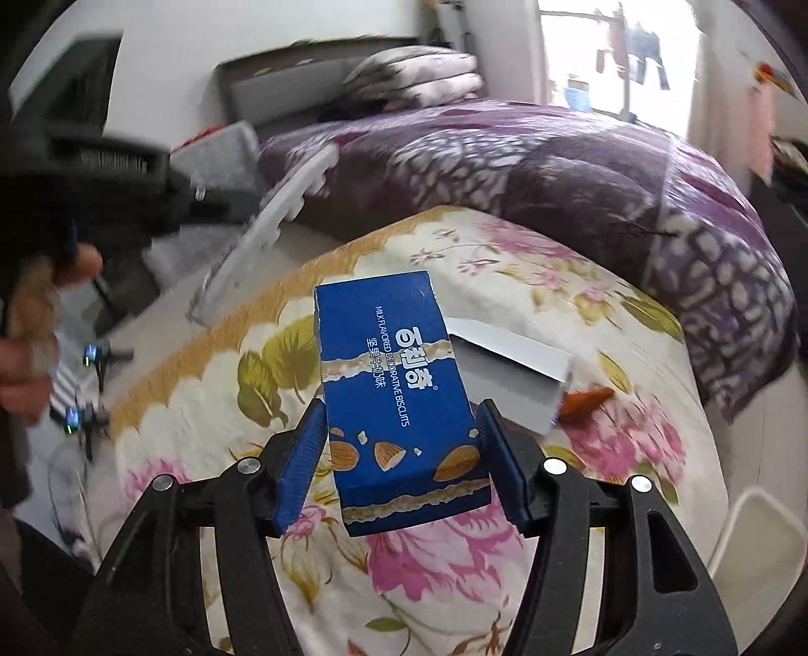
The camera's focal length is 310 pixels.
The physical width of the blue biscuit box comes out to 5.3 cm.
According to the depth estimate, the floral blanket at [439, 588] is 15.5 cm from the camera.
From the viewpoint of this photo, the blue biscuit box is 10.5 cm away.
